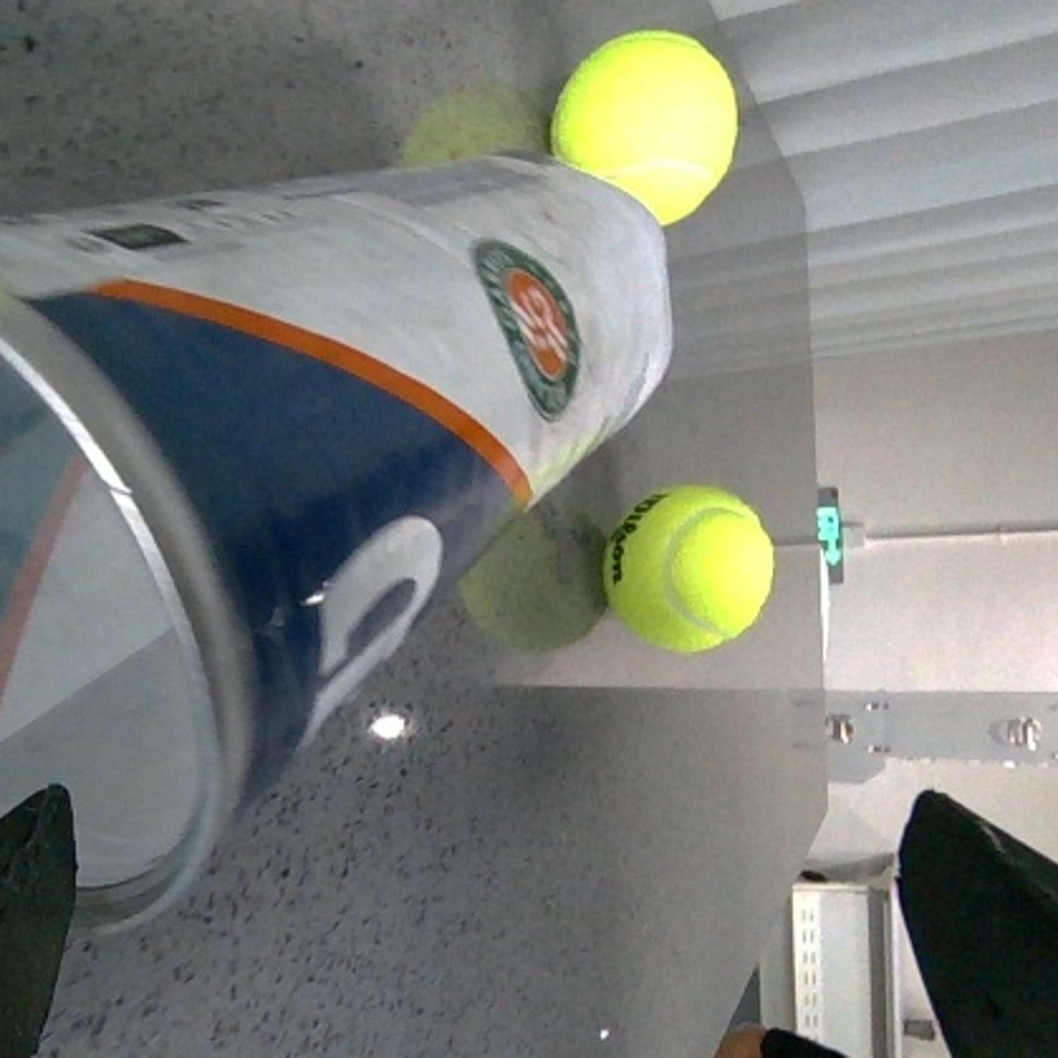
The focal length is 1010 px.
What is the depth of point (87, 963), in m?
0.170
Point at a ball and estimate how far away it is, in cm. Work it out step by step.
Location: (647, 114)
Edge pixels: (579, 68), (728, 163)
Apparent size = √((728 - 579)² + (163 - 68)²) = 177 px
Physical size ≈ 6.4 cm
Depth = focal length × physical size / apparent size = 1010 × 6.4 / 177 = 36.5 cm
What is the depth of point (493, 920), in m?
0.322
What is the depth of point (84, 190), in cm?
17.5
